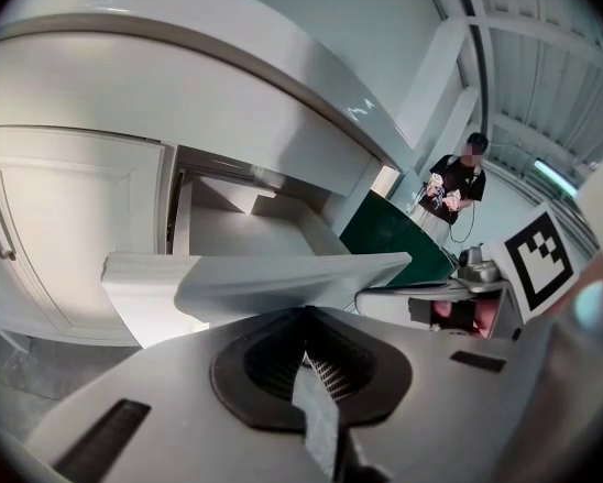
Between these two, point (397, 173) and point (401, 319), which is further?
point (397, 173)

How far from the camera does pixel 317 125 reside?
0.176 meters

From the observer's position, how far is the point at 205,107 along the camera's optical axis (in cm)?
11.2

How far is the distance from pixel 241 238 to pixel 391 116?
1325 millimetres

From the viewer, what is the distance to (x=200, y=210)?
0.249 metres

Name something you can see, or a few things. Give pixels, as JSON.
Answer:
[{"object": "panelled white cabinet door", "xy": [74, 238]}]

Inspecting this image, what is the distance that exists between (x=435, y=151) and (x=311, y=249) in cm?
208.4

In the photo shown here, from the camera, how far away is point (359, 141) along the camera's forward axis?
0.702 feet

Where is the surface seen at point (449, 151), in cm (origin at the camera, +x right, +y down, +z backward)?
(163.2, -97.0, -130.2)

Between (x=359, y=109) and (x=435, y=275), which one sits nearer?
(x=359, y=109)

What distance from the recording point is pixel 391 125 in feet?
0.598

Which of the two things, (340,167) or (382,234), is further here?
(382,234)

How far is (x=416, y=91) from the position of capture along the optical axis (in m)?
0.787

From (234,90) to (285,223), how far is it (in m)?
0.259

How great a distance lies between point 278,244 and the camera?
0.289 metres

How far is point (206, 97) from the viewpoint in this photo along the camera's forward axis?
0.347 ft

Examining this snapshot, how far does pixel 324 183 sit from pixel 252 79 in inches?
6.63

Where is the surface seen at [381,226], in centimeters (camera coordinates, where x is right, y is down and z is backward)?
(21.8, -4.1, -42.6)
